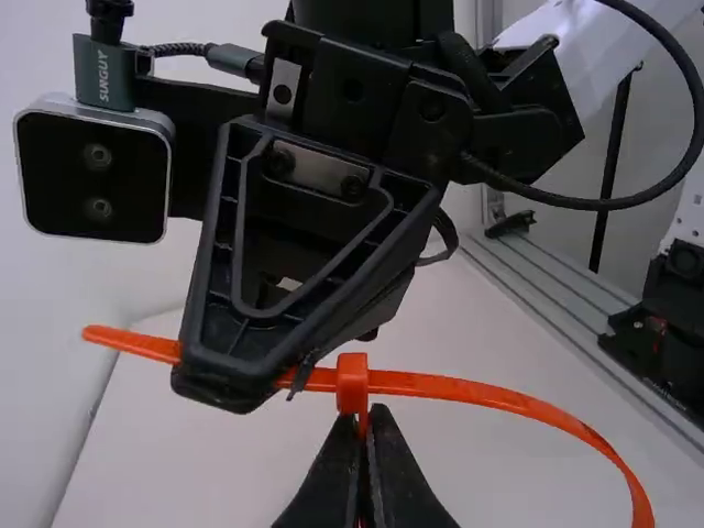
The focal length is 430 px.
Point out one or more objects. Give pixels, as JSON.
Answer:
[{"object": "strap", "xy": [474, 388]}]

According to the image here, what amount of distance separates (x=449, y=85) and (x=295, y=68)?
0.045m

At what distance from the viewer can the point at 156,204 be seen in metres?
0.145

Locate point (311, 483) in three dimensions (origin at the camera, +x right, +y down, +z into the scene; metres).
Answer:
(-0.007, 0.031, 0.061)

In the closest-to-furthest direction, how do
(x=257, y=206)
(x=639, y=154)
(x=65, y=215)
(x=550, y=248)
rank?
(x=257, y=206) < (x=65, y=215) < (x=550, y=248) < (x=639, y=154)

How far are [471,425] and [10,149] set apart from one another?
0.749 m

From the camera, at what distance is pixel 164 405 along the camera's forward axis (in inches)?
24.44

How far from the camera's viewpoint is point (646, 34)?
0.777 ft

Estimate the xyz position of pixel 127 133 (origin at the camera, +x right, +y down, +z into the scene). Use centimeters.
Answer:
(-7.2, -4.2, 13.1)

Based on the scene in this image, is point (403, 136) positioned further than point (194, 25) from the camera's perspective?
No

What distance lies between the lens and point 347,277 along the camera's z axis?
0.316 ft

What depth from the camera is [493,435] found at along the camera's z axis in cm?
48.8

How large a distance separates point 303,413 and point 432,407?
0.169m

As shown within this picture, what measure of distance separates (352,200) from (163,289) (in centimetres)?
83.6

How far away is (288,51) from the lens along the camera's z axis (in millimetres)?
126

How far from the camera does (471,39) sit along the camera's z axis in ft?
2.556

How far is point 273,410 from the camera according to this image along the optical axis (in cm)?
57.8

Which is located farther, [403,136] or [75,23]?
[75,23]
